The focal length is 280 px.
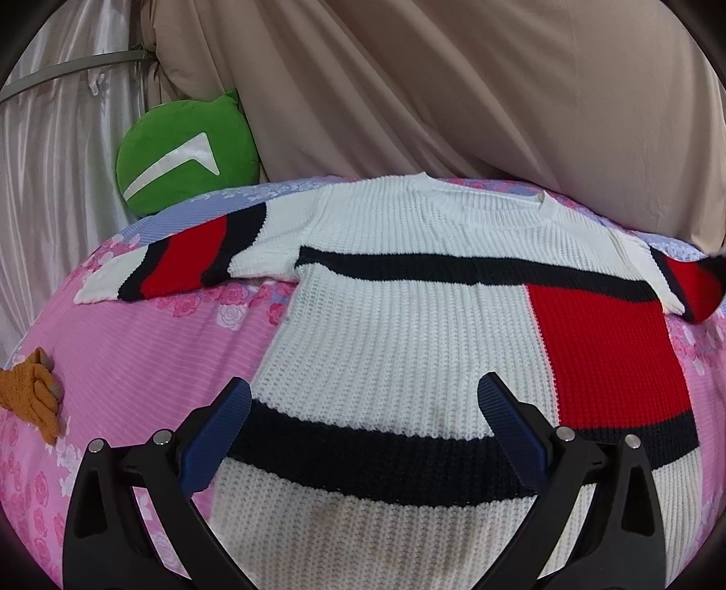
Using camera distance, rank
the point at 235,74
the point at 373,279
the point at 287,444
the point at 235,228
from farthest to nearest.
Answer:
the point at 235,74
the point at 235,228
the point at 373,279
the point at 287,444

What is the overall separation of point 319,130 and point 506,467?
0.535 meters

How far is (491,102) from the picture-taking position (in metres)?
0.306

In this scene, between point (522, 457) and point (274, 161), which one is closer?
point (522, 457)

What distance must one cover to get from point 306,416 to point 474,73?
1.486ft

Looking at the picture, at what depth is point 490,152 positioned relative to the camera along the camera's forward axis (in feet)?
1.290

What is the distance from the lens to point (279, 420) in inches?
6.03

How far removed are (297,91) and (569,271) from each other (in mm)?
499

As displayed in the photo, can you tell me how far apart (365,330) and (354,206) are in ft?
0.612

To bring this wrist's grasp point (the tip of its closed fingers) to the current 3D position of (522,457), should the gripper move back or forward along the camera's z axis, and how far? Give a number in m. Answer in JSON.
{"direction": "back", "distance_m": 0.064}

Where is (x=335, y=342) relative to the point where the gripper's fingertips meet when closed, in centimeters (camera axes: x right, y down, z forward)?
(-1.9, -0.3, 6.3)

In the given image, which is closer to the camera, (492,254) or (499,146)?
(492,254)

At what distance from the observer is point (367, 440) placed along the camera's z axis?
0.145 m

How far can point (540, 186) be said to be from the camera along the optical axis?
0.403 m

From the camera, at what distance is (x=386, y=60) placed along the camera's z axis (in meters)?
0.317

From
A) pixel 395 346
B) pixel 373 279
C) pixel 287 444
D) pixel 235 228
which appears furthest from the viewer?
pixel 235 228

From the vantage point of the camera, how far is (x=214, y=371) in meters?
0.171

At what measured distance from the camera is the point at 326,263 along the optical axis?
10.36 inches

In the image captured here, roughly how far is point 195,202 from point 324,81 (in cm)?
29.8

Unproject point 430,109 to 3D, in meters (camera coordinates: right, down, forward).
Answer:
(0.110, -0.301, 0.368)

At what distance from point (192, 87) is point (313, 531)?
0.712 meters

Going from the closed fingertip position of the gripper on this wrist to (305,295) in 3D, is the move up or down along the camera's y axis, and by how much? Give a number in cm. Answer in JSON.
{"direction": "up", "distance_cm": 3.6}

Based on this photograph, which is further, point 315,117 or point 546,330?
point 315,117

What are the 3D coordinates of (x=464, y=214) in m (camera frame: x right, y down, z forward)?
(0.125, -0.100, 0.317)

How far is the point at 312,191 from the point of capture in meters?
0.353

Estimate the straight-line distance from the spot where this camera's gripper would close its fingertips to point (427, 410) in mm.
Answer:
57

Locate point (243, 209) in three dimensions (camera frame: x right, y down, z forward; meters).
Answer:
(-0.162, -0.118, 0.345)
